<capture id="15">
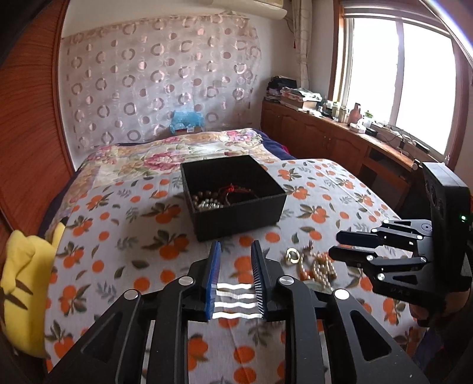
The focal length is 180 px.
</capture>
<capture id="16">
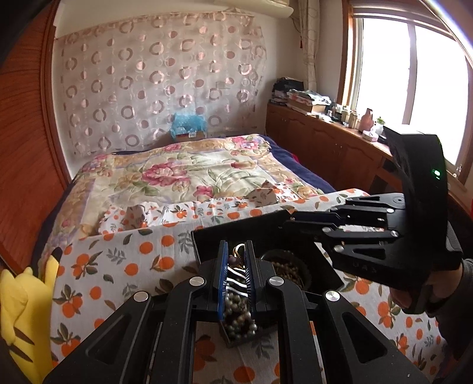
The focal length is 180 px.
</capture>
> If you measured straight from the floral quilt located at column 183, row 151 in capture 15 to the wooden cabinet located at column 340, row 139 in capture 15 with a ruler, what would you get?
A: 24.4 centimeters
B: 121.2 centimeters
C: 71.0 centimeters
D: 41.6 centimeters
B: 121.2 centimeters
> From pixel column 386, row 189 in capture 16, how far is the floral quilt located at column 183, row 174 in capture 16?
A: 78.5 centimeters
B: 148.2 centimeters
B: 148.2 centimeters
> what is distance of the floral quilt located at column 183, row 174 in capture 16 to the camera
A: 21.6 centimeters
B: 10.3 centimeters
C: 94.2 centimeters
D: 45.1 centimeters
C: 94.2 centimeters
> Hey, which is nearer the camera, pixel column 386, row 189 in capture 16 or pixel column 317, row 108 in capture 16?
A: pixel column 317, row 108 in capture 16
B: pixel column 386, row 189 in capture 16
B: pixel column 386, row 189 in capture 16
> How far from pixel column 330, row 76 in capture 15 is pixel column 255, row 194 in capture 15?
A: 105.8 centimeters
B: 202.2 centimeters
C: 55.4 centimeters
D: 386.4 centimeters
B: 202.2 centimeters
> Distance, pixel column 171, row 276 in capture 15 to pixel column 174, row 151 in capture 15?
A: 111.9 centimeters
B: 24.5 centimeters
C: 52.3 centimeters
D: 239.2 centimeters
A: 111.9 centimeters
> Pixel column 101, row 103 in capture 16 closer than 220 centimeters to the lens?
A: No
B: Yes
B: Yes
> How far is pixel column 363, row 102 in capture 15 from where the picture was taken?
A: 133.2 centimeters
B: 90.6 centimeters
A: 133.2 centimeters
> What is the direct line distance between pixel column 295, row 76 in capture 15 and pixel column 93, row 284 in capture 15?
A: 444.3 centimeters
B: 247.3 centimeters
B: 247.3 centimeters
